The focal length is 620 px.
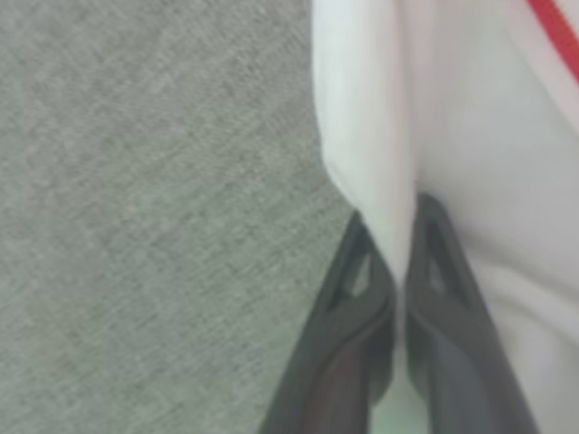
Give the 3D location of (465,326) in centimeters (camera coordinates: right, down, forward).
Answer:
(2.2, 1.4, 7.6)

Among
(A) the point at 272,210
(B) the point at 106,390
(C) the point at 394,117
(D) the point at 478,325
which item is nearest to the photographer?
(D) the point at 478,325

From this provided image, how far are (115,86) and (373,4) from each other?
57mm

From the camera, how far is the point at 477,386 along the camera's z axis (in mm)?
67

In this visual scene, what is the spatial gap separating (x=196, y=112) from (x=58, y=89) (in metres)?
0.032

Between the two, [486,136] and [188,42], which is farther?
[188,42]

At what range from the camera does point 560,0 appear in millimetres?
90

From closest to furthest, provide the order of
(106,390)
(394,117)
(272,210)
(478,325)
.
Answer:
(478,325) < (394,117) < (272,210) < (106,390)

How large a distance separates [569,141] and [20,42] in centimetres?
11.1

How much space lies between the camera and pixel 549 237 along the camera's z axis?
0.317 feet

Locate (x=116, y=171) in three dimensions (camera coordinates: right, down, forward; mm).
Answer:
(-33, -9, 131)

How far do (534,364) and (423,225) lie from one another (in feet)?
0.099

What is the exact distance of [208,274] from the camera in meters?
0.125

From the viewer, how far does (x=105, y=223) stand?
5.28 inches

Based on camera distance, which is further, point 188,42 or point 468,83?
point 188,42

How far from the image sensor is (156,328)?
0.435 feet

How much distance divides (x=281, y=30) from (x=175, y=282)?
0.174ft

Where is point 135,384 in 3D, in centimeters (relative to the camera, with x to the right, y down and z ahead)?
(-3.0, 3.4, 13.7)

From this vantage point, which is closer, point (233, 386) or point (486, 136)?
point (486, 136)

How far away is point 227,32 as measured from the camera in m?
0.116

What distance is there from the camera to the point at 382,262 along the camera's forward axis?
0.293 ft

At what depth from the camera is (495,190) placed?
0.099m
